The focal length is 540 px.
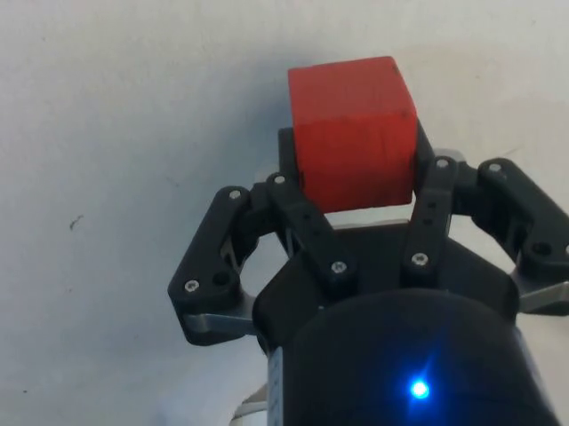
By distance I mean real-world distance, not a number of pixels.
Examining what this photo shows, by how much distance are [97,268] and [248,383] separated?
0.595ft

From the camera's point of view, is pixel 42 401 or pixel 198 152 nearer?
pixel 198 152

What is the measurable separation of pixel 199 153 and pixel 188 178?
0.068ft

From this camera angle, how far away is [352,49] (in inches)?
12.33

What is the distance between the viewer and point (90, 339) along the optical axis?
0.45 metres

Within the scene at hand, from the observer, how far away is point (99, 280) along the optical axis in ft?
1.35

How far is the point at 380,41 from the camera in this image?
0.31 metres

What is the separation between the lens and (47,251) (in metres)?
0.39

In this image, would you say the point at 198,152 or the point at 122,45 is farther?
the point at 198,152

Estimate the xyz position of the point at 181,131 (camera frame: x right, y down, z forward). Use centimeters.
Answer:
(-6.5, -5.7, 33.9)

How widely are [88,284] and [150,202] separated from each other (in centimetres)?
9.4

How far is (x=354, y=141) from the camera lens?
7.66 inches

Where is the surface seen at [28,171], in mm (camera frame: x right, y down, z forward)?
(-166, -33, 352)

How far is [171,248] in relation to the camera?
0.40m

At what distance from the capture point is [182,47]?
307 millimetres

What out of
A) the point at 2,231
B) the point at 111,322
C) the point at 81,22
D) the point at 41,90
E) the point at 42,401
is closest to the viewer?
the point at 81,22

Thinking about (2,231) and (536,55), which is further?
(2,231)

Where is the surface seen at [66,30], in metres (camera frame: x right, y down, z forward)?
(-0.120, -0.105, 0.298)

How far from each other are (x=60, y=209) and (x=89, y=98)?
0.09m

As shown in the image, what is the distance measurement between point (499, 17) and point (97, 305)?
1.133ft

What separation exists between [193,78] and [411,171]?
0.549ft

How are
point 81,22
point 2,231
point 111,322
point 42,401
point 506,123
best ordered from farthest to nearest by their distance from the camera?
point 42,401, point 111,322, point 2,231, point 506,123, point 81,22

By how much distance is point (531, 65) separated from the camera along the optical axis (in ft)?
1.07
